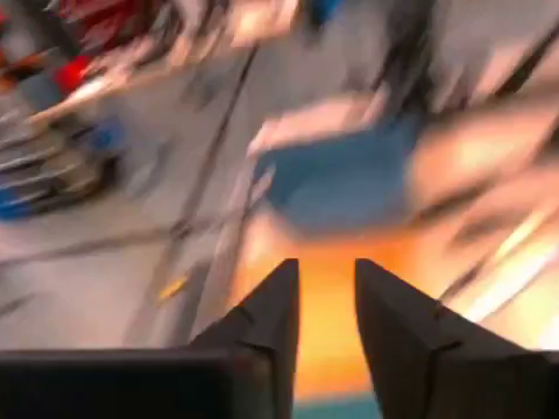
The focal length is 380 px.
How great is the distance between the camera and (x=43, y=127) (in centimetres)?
271.8

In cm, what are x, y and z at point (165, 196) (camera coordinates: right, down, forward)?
(-81.5, -9.6, 274.9)

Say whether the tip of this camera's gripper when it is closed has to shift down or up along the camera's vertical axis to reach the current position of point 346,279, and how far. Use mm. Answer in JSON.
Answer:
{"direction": "down", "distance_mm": 91}

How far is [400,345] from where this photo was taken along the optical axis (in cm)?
6.8

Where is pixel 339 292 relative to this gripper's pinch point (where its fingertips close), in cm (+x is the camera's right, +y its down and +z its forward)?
(7.9, 10.8, 46.7)

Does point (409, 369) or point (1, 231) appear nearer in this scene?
point (409, 369)

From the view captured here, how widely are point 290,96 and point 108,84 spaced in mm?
1205

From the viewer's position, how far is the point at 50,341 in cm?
207.5

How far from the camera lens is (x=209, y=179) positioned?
2.698m

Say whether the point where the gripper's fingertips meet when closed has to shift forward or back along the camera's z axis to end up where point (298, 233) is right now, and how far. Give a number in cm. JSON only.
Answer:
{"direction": "forward", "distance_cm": 50.2}

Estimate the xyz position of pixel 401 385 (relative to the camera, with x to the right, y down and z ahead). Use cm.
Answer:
(2.3, 3.3, 6.9)

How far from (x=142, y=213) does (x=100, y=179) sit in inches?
28.21

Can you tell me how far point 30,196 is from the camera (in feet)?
10.237

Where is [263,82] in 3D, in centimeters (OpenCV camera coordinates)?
(-12.3, -102.4, 303.8)

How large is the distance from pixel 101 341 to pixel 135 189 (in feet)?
4.380

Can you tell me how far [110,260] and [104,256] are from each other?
8.4 centimetres

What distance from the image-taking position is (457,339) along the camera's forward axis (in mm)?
59

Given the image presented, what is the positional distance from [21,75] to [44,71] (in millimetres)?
155

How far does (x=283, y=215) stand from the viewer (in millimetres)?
703

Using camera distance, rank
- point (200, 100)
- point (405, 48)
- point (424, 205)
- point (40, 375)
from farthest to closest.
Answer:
point (200, 100)
point (424, 205)
point (405, 48)
point (40, 375)

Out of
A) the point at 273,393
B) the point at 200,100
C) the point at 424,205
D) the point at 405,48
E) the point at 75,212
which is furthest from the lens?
the point at 200,100

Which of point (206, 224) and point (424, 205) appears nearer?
point (424, 205)

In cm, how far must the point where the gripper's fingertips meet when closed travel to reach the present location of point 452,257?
50.3

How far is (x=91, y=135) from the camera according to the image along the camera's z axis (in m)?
3.158

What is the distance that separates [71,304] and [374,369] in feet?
8.346

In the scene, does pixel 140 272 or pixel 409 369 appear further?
pixel 140 272

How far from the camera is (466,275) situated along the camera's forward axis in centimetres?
51.9
